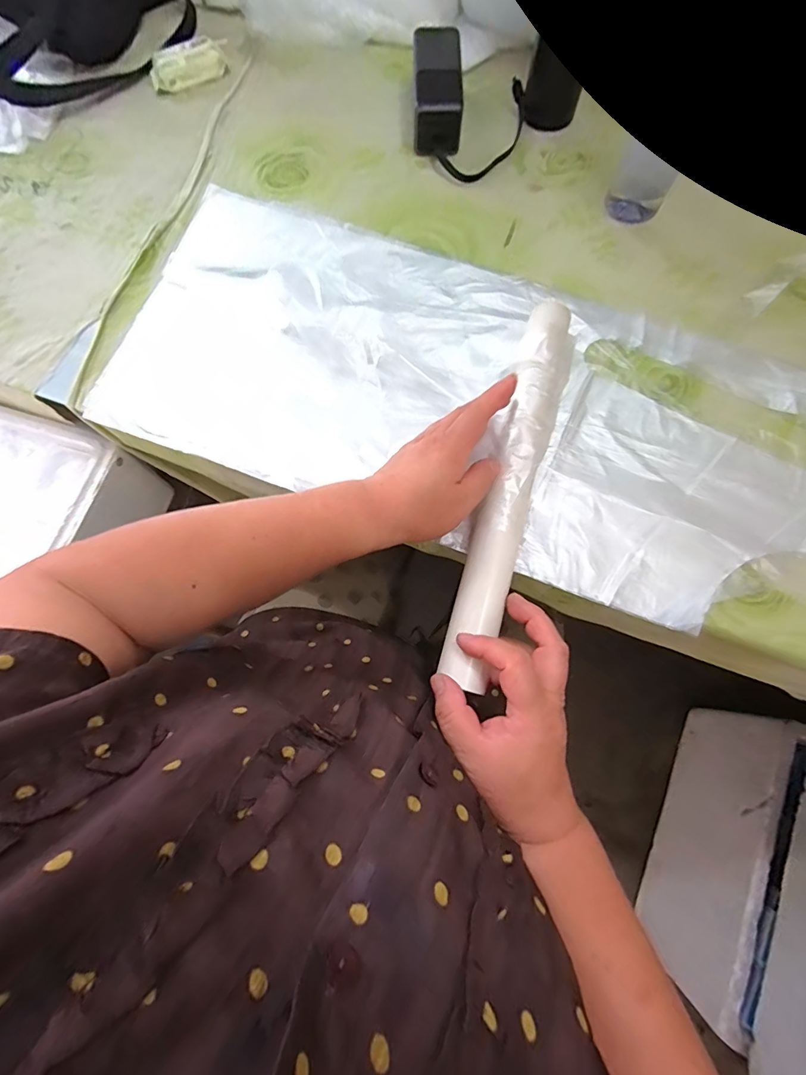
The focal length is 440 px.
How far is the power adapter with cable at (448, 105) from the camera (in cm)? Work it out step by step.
Opposite edges: (456, 30), (457, 182)
Actual size ≈ 17.0 cm
Apparent size = √((457 - 456)² + (182 - 30)²) = 152 px
Depth = focal length × actual size / apparent size = 440 × 17.0 / 152 = 49.2 cm
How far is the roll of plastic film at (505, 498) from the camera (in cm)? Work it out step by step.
Opposite edges: (559, 302), (459, 687)
Actual size ≈ 35.3 cm
Apparent size = √((559 - 459)² + (687 - 302)²) = 398 px
Depth = focal length × actual size / apparent size = 440 × 35.3 / 398 = 39.0 cm
